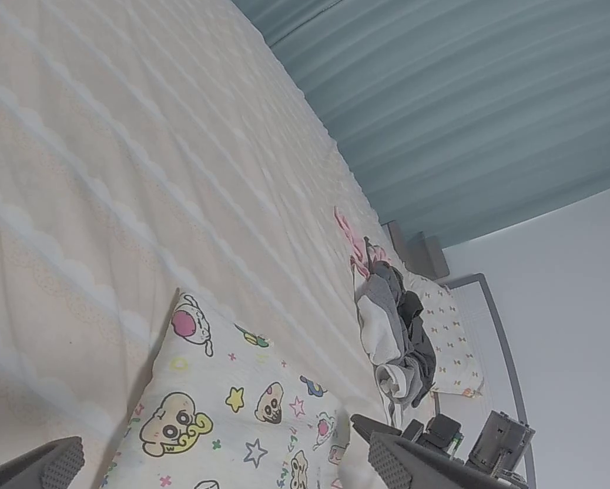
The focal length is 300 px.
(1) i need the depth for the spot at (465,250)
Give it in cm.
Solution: It's roughly 208.6 centimeters from the lens.
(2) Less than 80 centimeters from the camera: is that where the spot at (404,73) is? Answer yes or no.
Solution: no
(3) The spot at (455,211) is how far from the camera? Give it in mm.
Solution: Looks like 1985 millimeters.
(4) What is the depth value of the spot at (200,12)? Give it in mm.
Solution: It's roughly 629 millimeters from the lens.
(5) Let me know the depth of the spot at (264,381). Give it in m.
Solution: Roughly 0.258 meters from the viewpoint.
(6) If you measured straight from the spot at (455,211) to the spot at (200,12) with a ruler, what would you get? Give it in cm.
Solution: Around 184.6 centimeters.
